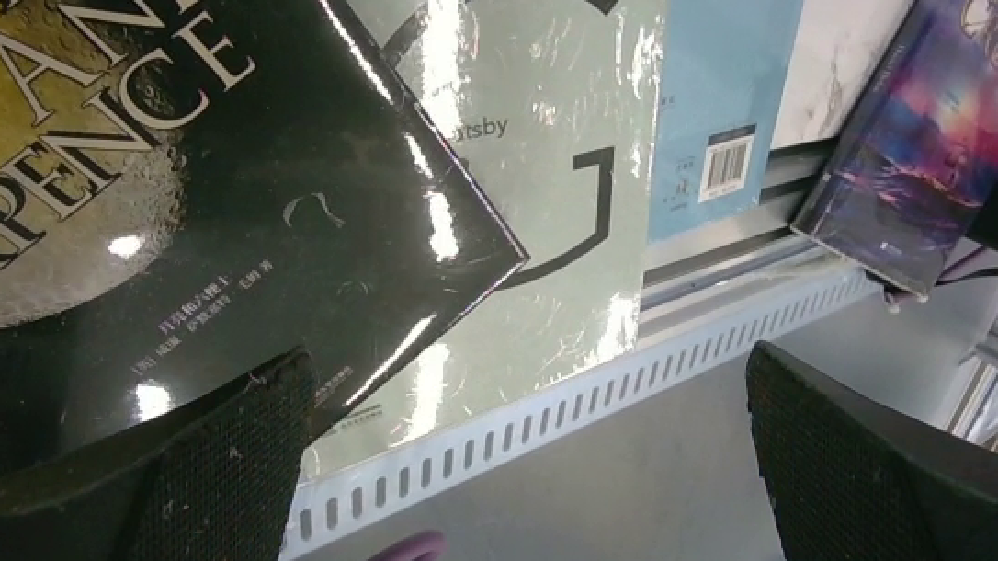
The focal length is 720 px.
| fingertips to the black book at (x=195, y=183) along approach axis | 0.037m |
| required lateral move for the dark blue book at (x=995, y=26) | right |
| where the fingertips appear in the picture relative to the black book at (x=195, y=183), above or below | below |
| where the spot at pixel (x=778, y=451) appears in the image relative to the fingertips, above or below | below |
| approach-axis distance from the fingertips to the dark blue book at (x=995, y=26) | 0.280m |
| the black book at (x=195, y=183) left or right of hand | left |
